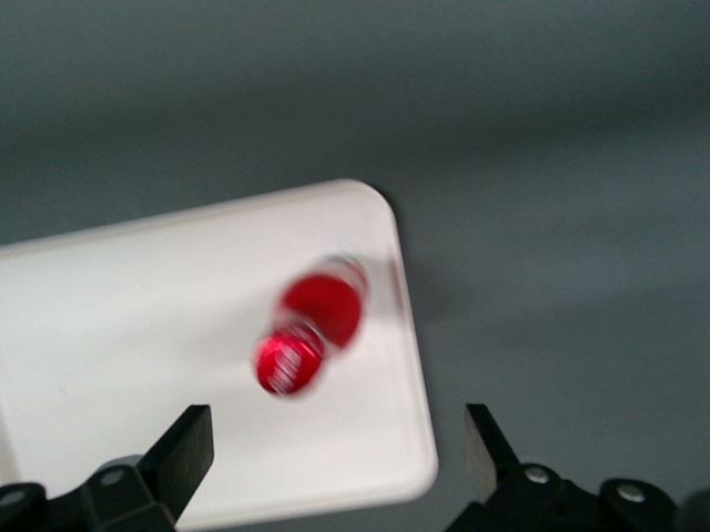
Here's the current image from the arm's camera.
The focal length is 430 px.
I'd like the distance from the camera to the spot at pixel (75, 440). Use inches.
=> Somewhere near 14.0 in.
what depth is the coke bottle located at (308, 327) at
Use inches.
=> Somewhere near 7.8 in.
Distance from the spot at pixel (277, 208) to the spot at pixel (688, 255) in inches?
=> Just about 12.8 in.
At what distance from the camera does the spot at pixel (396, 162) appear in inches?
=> It's 12.9 in away.
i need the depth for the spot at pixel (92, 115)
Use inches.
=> It's about 12.9 in away.
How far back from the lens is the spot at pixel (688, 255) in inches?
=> Maybe 13.1 in.
